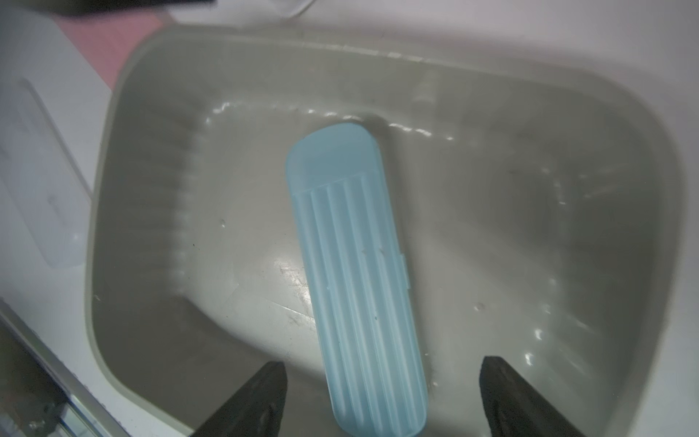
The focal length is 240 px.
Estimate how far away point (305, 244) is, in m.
0.176
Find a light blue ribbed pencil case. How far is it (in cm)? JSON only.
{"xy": [355, 272], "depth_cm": 16.6}
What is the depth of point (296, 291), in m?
0.211
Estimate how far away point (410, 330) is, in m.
0.160
